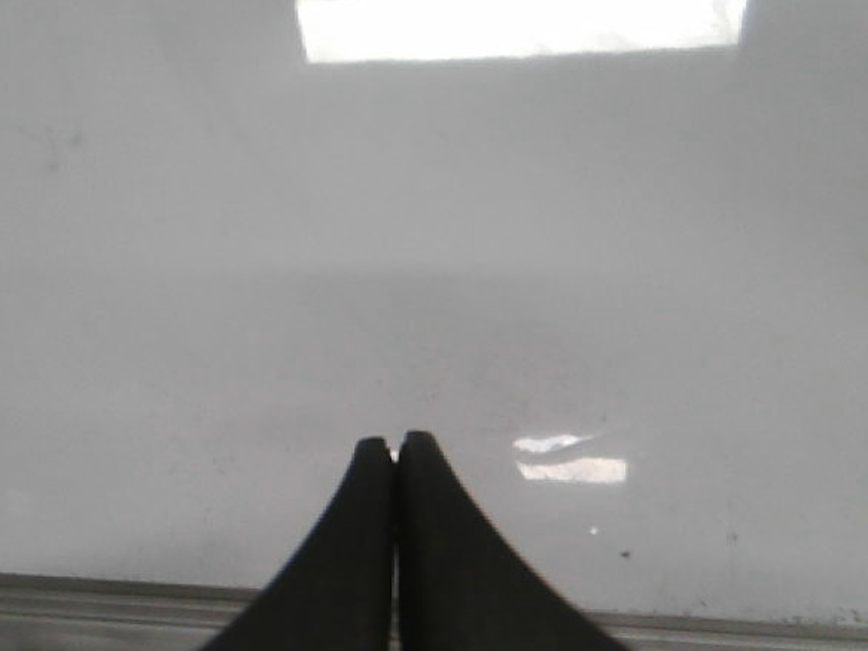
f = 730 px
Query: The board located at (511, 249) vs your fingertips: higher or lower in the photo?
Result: The board located at (511, 249) is higher in the photo.
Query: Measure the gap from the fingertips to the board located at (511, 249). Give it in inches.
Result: Measured at the fingertips, my distance to the board located at (511, 249) is 3.6 in.
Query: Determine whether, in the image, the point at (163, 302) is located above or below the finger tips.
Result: In the image, the point at (163, 302) is above the finger tips.
